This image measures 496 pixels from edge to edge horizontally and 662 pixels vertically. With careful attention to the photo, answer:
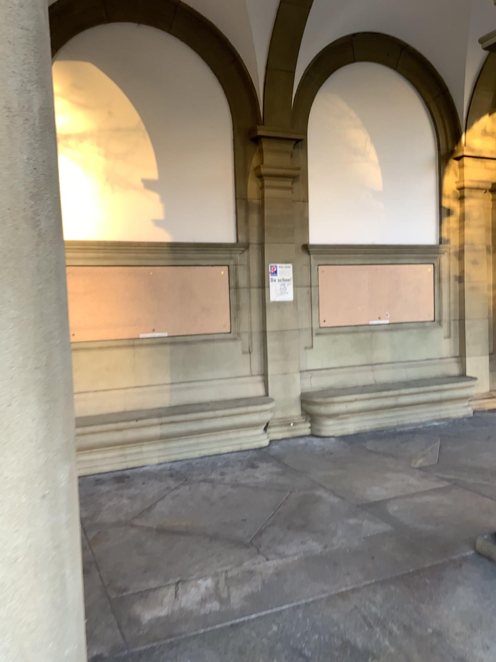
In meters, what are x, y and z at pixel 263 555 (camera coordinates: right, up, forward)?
(0.10, -1.46, 3.47)

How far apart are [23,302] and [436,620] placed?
2.57 meters

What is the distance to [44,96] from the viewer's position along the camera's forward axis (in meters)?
1.35

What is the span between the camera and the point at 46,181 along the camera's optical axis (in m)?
1.35

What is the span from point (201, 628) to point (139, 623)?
1.05ft

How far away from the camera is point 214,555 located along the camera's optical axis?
348cm

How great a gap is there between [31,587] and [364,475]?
4.04 metres

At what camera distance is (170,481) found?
498 centimetres

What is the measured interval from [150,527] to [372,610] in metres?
1.72

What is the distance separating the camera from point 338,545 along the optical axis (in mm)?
3578

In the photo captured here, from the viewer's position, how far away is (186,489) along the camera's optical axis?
15.6 feet

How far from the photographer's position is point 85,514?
4.14m

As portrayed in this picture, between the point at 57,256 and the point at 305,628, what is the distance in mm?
2256

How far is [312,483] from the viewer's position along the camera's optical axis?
189 inches

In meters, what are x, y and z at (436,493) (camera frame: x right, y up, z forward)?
(1.51, -1.36, 4.41)

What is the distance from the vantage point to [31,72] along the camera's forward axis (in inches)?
51.8

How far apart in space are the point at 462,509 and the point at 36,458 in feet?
11.8

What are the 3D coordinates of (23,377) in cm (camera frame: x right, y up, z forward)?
(-53, -13, 130)
